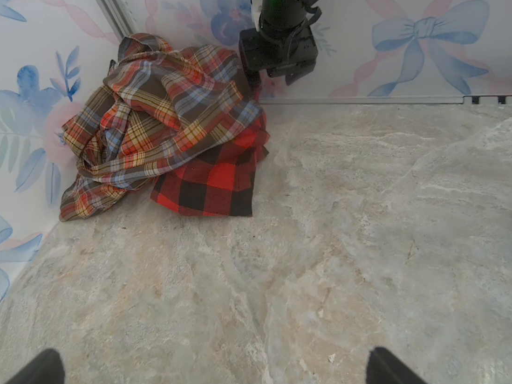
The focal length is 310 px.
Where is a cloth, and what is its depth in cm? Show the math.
Location: (170, 105)
Edges: (71, 147), (237, 58)
Size in the image = sqrt((237 - 71)^2 + (147 - 58)^2) = 188 px
True size ≈ 29.4 cm
Distance = focal length * true size / size in the image = 310 * 29.4 / 188 = 48.5 cm
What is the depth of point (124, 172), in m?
0.471
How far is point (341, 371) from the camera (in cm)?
31.0
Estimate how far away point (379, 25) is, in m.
0.490
